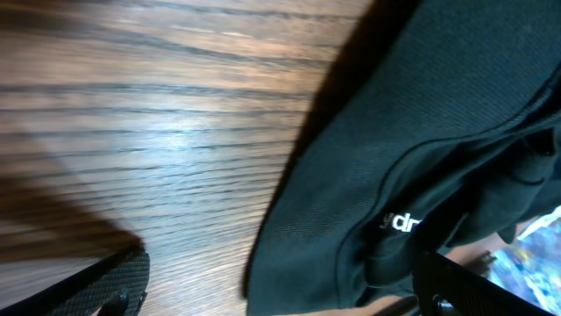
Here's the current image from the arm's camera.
23 centimeters: is pixel (487, 190) farther than that from the camera?
no
The shirt at (412, 140) to pixel (18, 230), how far, in centimetres?
It comes to 11.6 centimeters.
What is the distance between the camera and the shirt at (412, 140), in centimetres?
9.9 centimeters or so.
If I'm looking through this camera, how far away is pixel (102, 74), in centimetres?
That's 5.5 centimeters.
